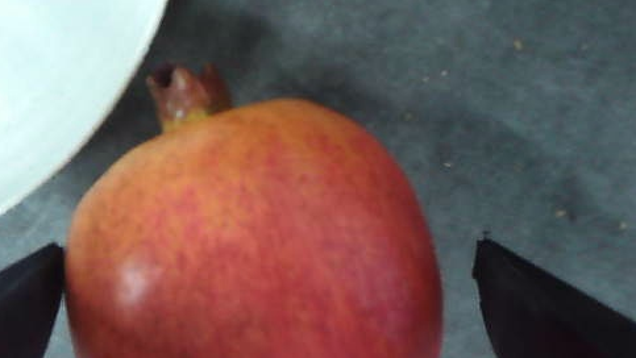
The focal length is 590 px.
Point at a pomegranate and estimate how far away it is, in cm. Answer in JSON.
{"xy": [253, 279], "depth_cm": 9.2}
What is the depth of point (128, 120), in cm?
16.5
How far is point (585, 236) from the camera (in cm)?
15.8
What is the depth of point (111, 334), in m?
0.096
